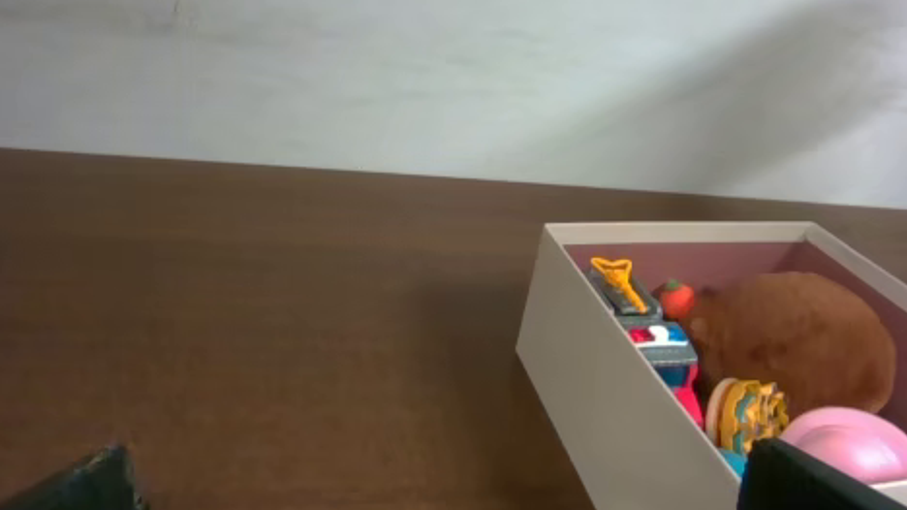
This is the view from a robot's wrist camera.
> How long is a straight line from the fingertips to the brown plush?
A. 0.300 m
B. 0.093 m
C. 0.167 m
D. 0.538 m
A
